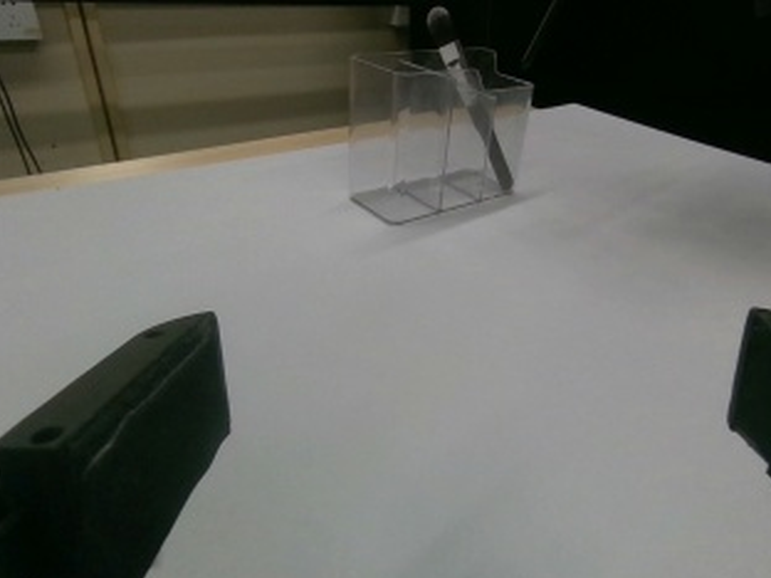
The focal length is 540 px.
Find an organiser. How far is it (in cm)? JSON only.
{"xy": [438, 139], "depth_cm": 35.4}
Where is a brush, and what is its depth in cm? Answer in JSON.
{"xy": [470, 104], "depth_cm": 35.6}
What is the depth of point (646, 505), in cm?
19.6
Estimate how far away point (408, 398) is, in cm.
23.2
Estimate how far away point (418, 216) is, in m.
0.377
